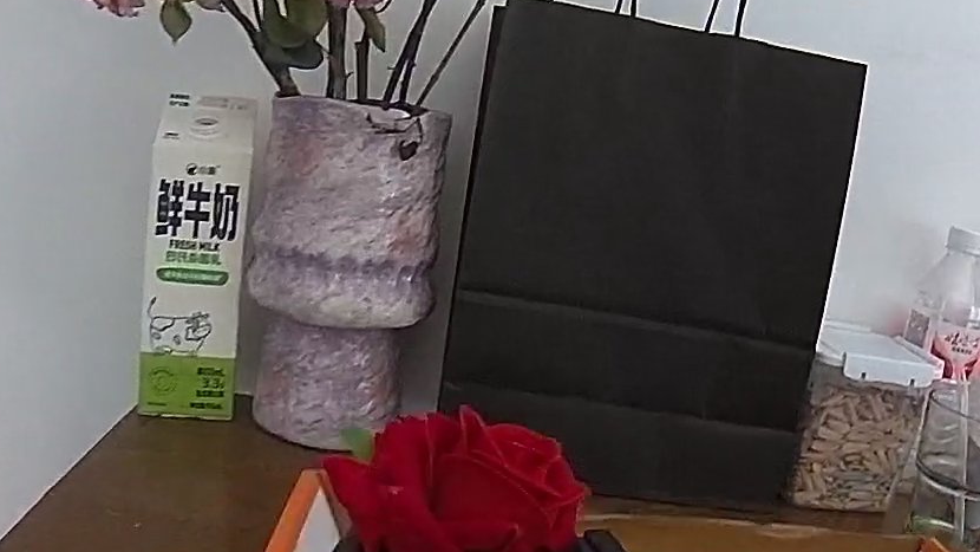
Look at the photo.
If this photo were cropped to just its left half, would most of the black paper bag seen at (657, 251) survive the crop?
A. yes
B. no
B

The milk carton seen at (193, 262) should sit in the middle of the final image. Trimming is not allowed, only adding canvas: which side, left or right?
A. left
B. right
A

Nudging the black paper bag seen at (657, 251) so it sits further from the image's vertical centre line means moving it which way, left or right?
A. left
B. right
B

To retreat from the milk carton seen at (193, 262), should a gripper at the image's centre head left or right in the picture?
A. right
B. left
A

